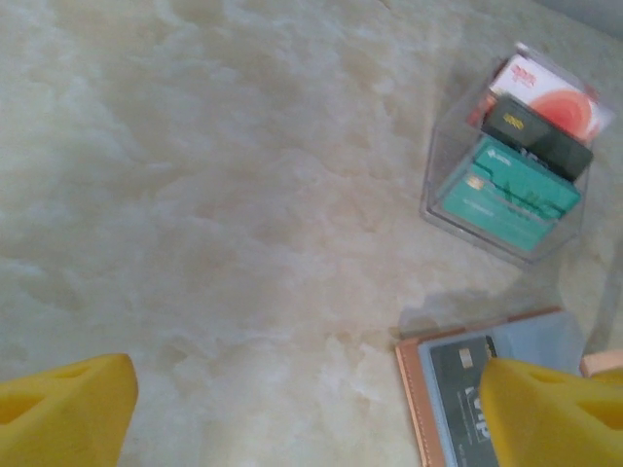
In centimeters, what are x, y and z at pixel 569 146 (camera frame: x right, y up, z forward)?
(19.5, 6.7, 27.9)

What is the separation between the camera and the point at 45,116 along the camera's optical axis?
0.690 feet

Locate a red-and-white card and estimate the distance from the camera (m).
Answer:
(555, 97), 0.273 m

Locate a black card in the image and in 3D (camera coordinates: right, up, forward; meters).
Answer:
(535,136), at (0.167, 0.072, 0.275)

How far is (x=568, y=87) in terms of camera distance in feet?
0.88

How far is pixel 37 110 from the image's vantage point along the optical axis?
21.0 centimetres

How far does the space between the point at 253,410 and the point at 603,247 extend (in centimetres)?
34.9

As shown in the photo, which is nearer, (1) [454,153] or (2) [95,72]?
(2) [95,72]

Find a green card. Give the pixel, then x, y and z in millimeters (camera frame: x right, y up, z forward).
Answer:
[506, 190], at (144, 33, 272)

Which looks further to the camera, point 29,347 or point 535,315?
point 535,315

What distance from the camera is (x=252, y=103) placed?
10.41 inches

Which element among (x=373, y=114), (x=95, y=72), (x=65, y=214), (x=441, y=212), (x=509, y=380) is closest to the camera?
(x=509, y=380)

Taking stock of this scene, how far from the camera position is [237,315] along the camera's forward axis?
0.691ft

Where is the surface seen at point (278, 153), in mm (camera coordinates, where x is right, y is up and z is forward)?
(-18, 56, 258)

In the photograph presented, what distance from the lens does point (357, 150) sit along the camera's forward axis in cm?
28.4

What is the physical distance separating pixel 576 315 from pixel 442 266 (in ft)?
0.44

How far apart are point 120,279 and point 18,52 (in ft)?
0.48

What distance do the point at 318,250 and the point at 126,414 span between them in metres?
0.17

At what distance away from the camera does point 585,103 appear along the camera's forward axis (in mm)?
274

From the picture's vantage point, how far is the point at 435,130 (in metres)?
0.32
